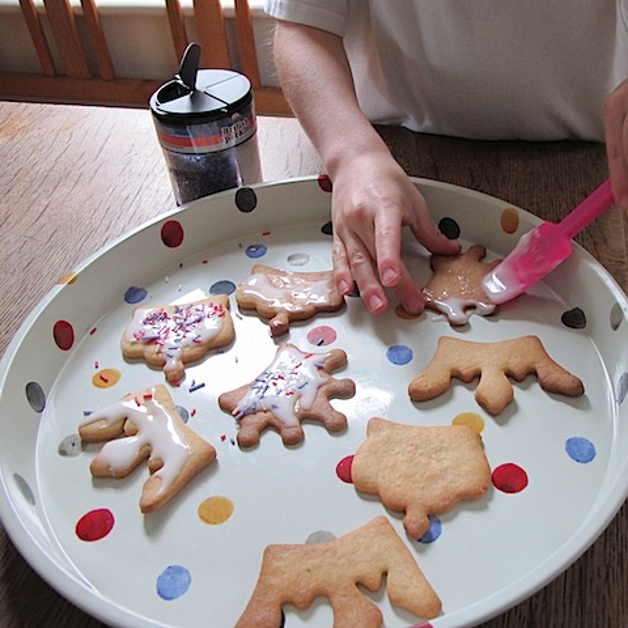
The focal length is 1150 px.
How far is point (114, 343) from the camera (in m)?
0.594
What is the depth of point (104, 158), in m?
0.730
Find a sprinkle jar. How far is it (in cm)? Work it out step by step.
Position in the image: (207, 132)
Opposite edges: (202, 69), (212, 192)
Apparent span = sqrt((212 - 202)**2 + (192 - 69)**2) = 123 px
True span ~ 6.8 cm
Distance = focal length * true span / apparent span = 1150 * 6.8 / 123 = 63.6 cm
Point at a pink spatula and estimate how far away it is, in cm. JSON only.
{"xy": [547, 246], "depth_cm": 60.5}
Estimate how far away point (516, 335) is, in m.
0.598
